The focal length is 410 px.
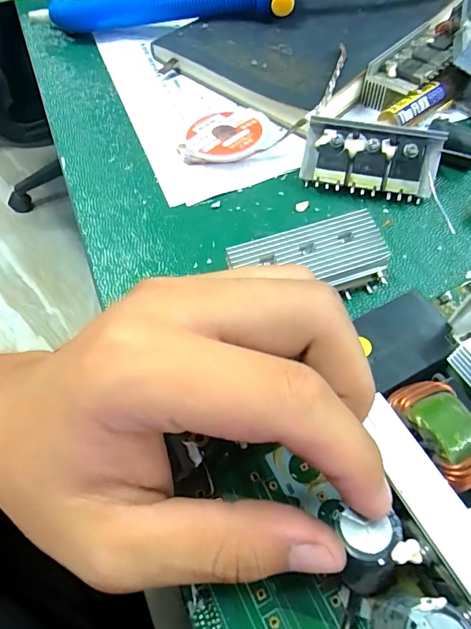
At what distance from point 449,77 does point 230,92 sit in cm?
13.6

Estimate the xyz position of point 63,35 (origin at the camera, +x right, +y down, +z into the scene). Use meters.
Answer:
(-0.135, -0.218, 0.321)

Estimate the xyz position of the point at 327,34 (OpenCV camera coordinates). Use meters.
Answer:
(0.064, -0.195, 0.286)

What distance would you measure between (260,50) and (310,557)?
29.7 centimetres

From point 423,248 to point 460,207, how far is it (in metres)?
0.040

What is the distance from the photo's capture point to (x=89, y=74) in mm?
295

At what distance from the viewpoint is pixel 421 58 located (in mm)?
251

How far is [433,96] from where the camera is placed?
0.804 feet

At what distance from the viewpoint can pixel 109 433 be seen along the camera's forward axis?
0.097 m

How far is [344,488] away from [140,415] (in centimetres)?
5.0

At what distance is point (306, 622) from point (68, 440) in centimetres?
9.2

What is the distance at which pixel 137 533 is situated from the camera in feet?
0.334

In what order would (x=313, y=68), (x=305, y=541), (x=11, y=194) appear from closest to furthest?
(x=305, y=541), (x=313, y=68), (x=11, y=194)

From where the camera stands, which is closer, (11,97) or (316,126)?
(316,126)

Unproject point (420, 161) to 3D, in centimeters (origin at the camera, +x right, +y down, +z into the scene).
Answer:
(9.5, -7.9, 21.1)

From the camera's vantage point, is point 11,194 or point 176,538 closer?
point 176,538

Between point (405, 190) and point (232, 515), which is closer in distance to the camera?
point (232, 515)

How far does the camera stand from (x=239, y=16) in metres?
0.300

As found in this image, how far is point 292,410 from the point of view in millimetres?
87

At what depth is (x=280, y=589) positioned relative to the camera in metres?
0.128

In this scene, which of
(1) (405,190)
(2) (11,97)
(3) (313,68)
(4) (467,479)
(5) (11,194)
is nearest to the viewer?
(4) (467,479)

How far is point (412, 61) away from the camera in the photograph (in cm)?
25.0

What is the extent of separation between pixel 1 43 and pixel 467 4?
847 mm
